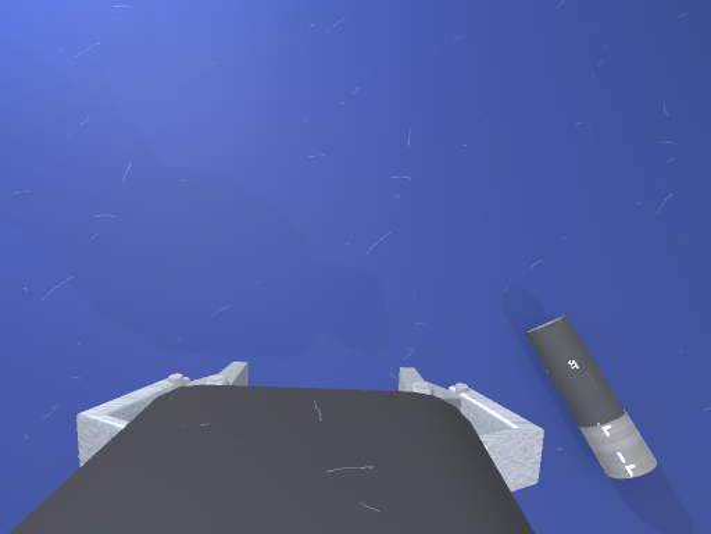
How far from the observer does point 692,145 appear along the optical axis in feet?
0.765

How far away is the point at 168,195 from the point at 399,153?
145mm

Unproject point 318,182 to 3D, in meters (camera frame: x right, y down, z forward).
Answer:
(-0.023, -0.052, 0.220)

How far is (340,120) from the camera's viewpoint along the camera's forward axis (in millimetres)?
236

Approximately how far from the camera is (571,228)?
212 mm

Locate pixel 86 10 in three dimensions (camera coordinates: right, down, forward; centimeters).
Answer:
(-20.2, -19.3, 26.8)

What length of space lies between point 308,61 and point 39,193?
0.191m

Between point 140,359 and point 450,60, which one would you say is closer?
point 140,359

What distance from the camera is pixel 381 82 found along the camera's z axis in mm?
248

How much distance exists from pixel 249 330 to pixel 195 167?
11.0cm

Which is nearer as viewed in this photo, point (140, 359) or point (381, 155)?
point (140, 359)

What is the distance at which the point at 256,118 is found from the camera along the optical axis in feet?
0.774

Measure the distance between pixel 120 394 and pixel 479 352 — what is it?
183mm

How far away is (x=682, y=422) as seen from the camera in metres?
0.177

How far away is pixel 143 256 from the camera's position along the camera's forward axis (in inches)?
7.96

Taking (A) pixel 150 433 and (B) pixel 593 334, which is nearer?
(A) pixel 150 433

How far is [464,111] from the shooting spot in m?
0.240

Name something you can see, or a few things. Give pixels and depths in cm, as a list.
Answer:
- battery [592,401]: 16.1 cm
